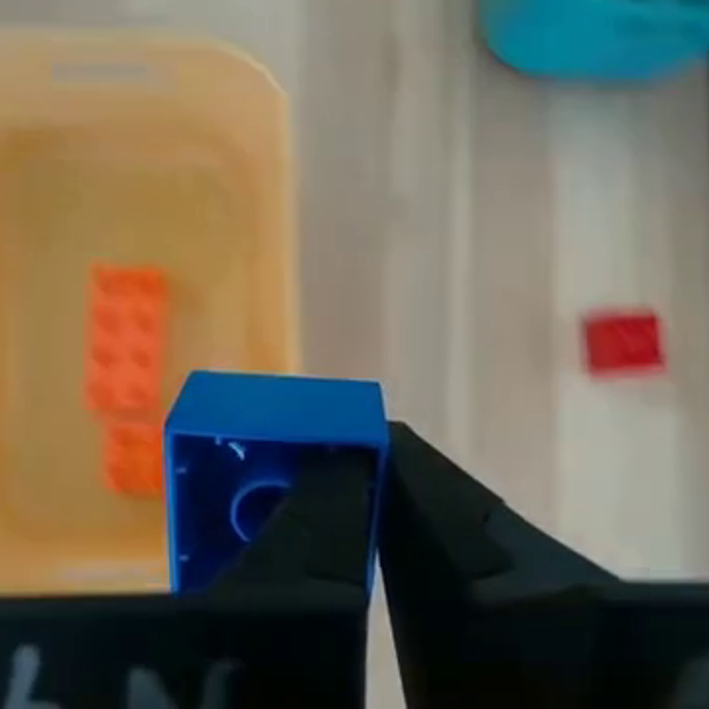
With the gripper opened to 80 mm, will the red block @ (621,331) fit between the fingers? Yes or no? Yes
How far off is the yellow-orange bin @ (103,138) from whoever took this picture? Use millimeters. About 305 mm
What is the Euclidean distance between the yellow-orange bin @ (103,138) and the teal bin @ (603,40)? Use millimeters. About 249 mm
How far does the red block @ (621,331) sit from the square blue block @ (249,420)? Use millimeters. About 289 mm
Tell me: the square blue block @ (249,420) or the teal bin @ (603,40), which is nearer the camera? The square blue block
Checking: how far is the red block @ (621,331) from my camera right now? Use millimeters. About 327 mm
